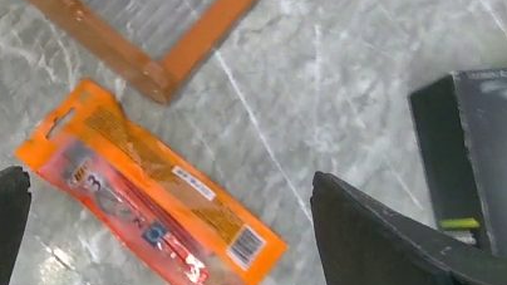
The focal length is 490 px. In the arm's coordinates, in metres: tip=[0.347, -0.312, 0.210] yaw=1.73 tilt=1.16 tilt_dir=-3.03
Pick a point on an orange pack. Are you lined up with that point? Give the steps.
Orange pack: at (186, 227)
Where the gripper would land if lowered straight down: (151, 225)
Gap right in the picture ≈ 0.022 m
Gap up in the picture ≈ -0.002 m
Picture right, in the arm's axes = (cos(yaw), sin(yaw)) = (cos(1.73), sin(1.73)) = (-0.159, 0.987)
Picture up, in the arm's axes = (-sin(yaw), cos(yaw)) = (-0.987, -0.159)
Move = gap right × picture right + gap up × picture up = 0.022 × (-0.159, 0.987) + (-0.002) × (-0.987, -0.159) = (-0.002, 0.022) m
Goal = tip + move = (0.347, -0.312) + (-0.002, 0.022) = (0.345, -0.290) m
Length of the move = √((-0.002)² + 0.022²) = 0.022 m
Lined up (within 0.02 m)? 0.022 ≥ 0.02, so no
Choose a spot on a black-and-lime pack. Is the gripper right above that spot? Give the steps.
Black-and-lime pack: at (505, 136)
Where the gripper would land if lowered straight down: (151, 225)
Gap right in the picture ≈ 0.229 m
Gap up in the picture ≈ 0.059 m
Picture right, in the arm's axes = (cos(yaw), sin(yaw)) = (cos(1.73), sin(1.73)) = (-0.159, 0.987)
Picture up, in the arm's axes = (-sin(yaw), cos(yaw)) = (-0.987, -0.159)
Move = gap right × picture right + gap up × picture up = 0.229 × (-0.159, 0.987) + 0.059 × (-0.987, -0.159) = (-0.095, 0.217) m
Goal = tip + move = (0.347, -0.312) + (-0.095, 0.217) = (0.252, -0.095) m
Length of the move = √((-0.095)² + 0.217²) = 0.237 m
Lined up (within 0.02 m)? 0.237 ≥ 0.02, so no
